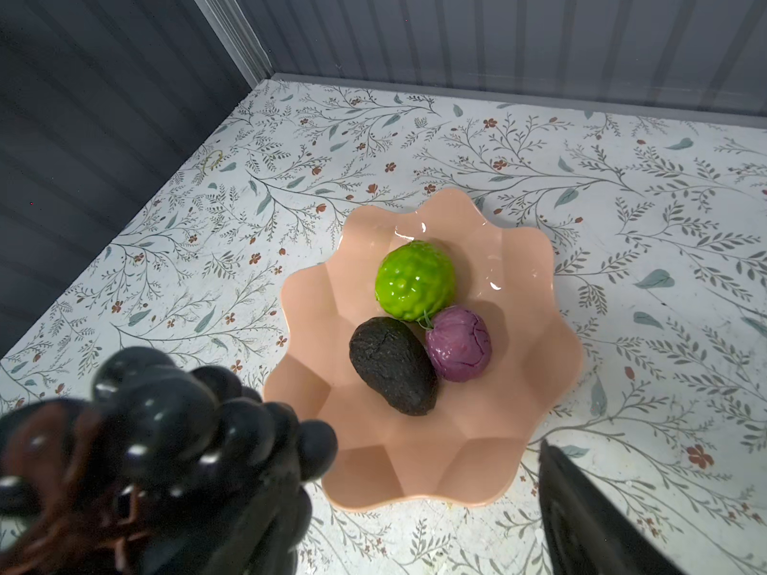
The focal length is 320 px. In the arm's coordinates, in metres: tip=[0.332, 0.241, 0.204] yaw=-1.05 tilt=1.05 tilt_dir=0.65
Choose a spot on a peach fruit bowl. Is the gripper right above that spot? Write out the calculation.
Peach fruit bowl: pixel (447, 454)
Where the gripper would land: (463, 482)
Error right in the picture ≈ -0.012 m
Error up in the picture ≈ 0.018 m
Picture right, in the arm's axes = (cos(yaw), sin(yaw)) = (cos(-1.05), sin(-1.05)) = (0.498, -0.867)
Picture up, in the arm's axes = (-sin(yaw), cos(yaw)) = (0.867, 0.498)
Move = error right · picture right + error up · picture up = -0.012 · (0.498, -0.867) + 0.018 · (0.867, 0.498) = (0.010, 0.019) m
Goal = tip + move = (0.332, 0.241) + (0.010, 0.019) = (0.342, 0.260) m
Distance to move = √(0.010² + 0.019²) = 0.021 m
Lined up (within 0.02 m)? 0.021 ≥ 0.02, so no
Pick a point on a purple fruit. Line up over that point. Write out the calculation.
Purple fruit: pixel (457, 338)
Where the gripper would land: (463, 482)
Error right in the picture ≈ 0.003 m
Error up in the picture ≈ 0.089 m
Picture right, in the arm's axes = (cos(yaw), sin(yaw)) = (cos(-1.05), sin(-1.05)) = (0.498, -0.867)
Picture up, in the arm's axes = (-sin(yaw), cos(yaw)) = (0.867, 0.498)
Move = error right · picture right + error up · picture up = 0.003 · (0.498, -0.867) + 0.089 · (0.867, 0.498) = (0.079, 0.042) m
Goal = tip + move = (0.332, 0.241) + (0.079, 0.042) = (0.411, 0.283) m
Distance to move = √(0.079² + 0.042²) = 0.089 m
Already lined up (within 0.02 m)? 0.089 ≥ 0.02, so no
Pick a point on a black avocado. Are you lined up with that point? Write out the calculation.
Black avocado: pixel (390, 360)
Where the gripper would land: (463, 482)
Error right in the picture ≈ -0.051 m
Error up in the picture ≈ 0.079 m
Picture right, in the arm's axes = (cos(yaw), sin(yaw)) = (cos(-1.05), sin(-1.05)) = (0.498, -0.867)
Picture up, in the arm's axes = (-sin(yaw), cos(yaw)) = (0.867, 0.498)
Move = error right · picture right + error up · picture up = -0.051 · (0.498, -0.867) + 0.079 · (0.867, 0.498) = (0.043, 0.084) m
Goal = tip + move = (0.332, 0.241) + (0.043, 0.084) = (0.375, 0.325) m
Distance to move = √(0.043² + 0.084²) = 0.094 m
Lined up (within 0.02 m)? 0.094 ≥ 0.02, so no
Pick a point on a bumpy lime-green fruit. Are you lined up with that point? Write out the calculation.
Bumpy lime-green fruit: pixel (415, 278)
Where the gripper would land: (463, 482)
Error right in the picture ≈ -0.025 m
Error up in the picture ≈ 0.134 m
Picture right, in the arm's axes = (cos(yaw), sin(yaw)) = (cos(-1.05), sin(-1.05)) = (0.498, -0.867)
Picture up, in the arm's axes = (-sin(yaw), cos(yaw)) = (0.867, 0.498)
Move = error right · picture right + error up · picture up = -0.025 · (0.498, -0.867) + 0.134 · (0.867, 0.498) = (0.104, 0.088) m
Goal = tip + move = (0.332, 0.241) + (0.104, 0.088) = (0.436, 0.329) m
Distance to move = √(0.104² + 0.088²) = 0.136 m
Lined up (within 0.02 m)? 0.136 ≥ 0.02, so no
